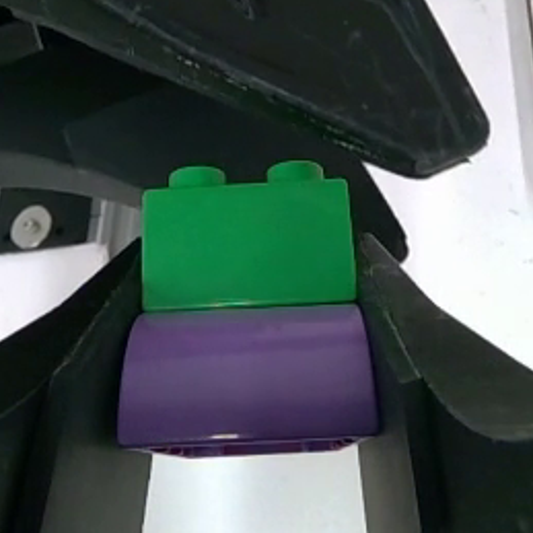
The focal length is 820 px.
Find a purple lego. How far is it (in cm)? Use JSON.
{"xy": [276, 379], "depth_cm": 10.5}
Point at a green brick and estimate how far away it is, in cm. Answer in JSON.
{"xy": [268, 243], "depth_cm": 12.2}
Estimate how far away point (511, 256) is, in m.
0.429
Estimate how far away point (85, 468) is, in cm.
8.9
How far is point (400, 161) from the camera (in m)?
0.113
